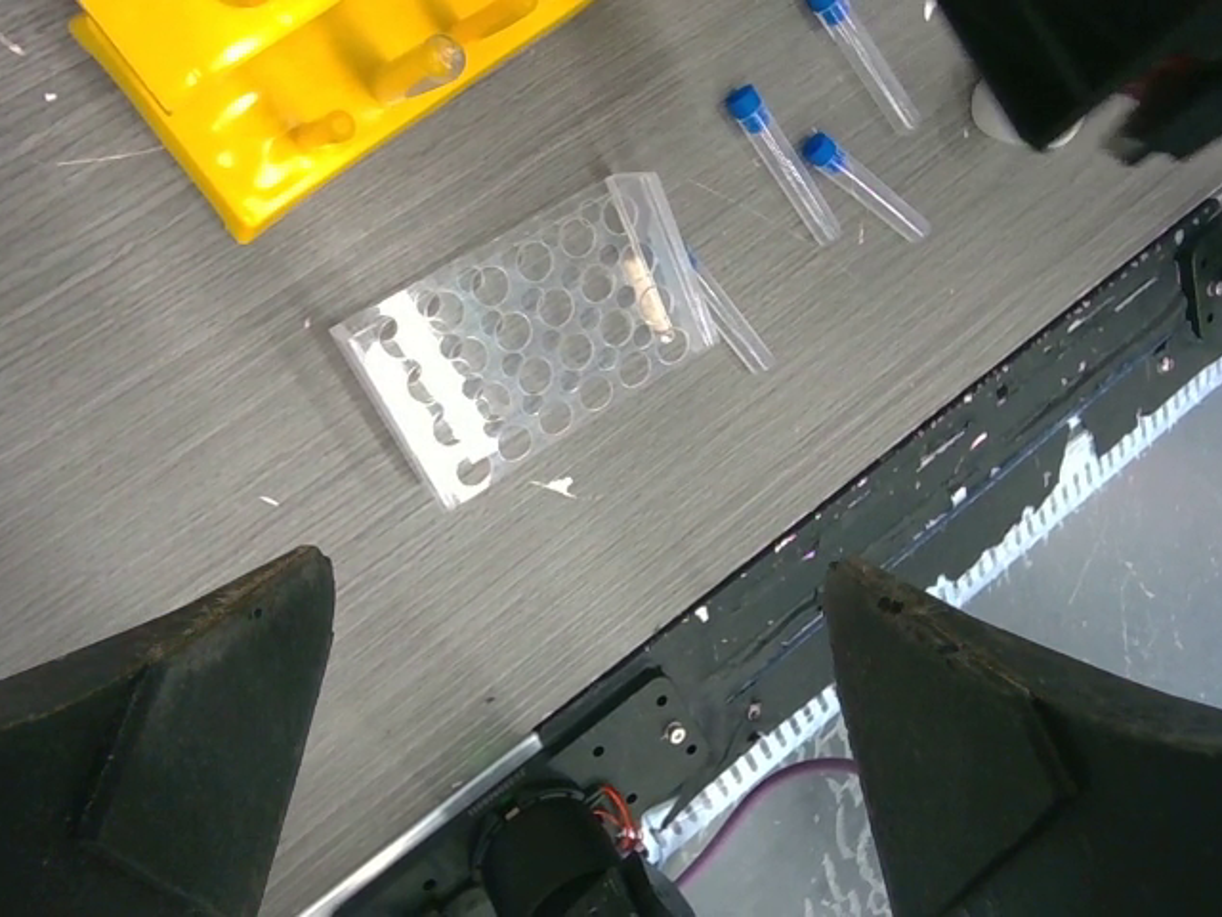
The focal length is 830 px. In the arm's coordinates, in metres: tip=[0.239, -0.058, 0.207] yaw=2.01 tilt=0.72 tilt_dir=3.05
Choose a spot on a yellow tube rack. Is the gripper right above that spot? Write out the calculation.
Yellow tube rack: pixel (272, 86)
Going straight down, the gripper lands at: (390, 397)
Error right in the picture ~ -0.031 m
Error up in the picture ~ 0.104 m
Picture right, in the arm's axes = (cos(yaw), sin(yaw)) = (cos(2.01), sin(2.01)) = (-0.425, 0.905)
Picture up, in the arm's axes = (-sin(yaw), cos(yaw)) = (-0.905, -0.425)
Move = error right * picture right + error up * picture up = -0.031 * (-0.425, 0.905) + 0.104 * (-0.905, -0.425) = (-0.081, -0.072) m
New position = tip + move = (0.239, -0.058) + (-0.081, -0.072) = (0.158, -0.130) m
Length of the move = sqrt((-0.081)**2 + (-0.072)**2) = 0.108 m
Lined up (within 0.02 m)? 0.108 >= 0.02, so no
